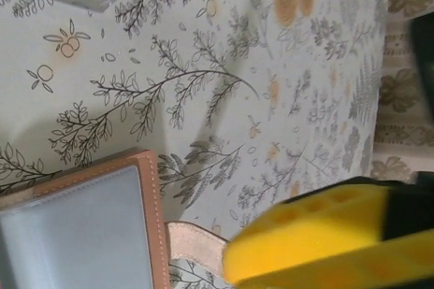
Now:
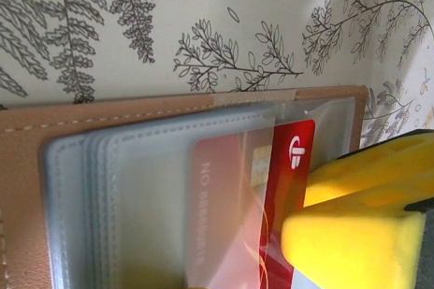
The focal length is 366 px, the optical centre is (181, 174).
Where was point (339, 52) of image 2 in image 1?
[111, 139]
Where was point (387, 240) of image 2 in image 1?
moved
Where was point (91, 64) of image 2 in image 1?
out of view
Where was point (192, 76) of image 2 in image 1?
out of view
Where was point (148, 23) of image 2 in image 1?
out of view
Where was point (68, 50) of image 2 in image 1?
out of view
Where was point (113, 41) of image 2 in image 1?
out of view
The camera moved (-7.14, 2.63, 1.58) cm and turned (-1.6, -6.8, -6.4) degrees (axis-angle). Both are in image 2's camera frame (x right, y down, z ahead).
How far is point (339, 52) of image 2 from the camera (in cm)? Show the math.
Match in image 1: (111, 139)
Lens distortion: small
Without the rotation = (111, 139) rotated by (1.6, 6.8, 6.4) degrees = (160, 124)
Disparity in x = 160 - 339 = -179 px
Pixels from centre = 160 - 181 = -21 px
Depth = (focal length * move right - pixels from centre * move ahead) / disparity = (366 * (-7.14) - (-21) * 1.58) / (-179) = (-2613.24 - (-33.18)) / (-179) = -2580.06 / (-179) = 14.4 cm
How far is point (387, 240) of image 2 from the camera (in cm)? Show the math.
Match in image 1: it moved, so can't triangulate
Depth by eye ~ 8.7 cm
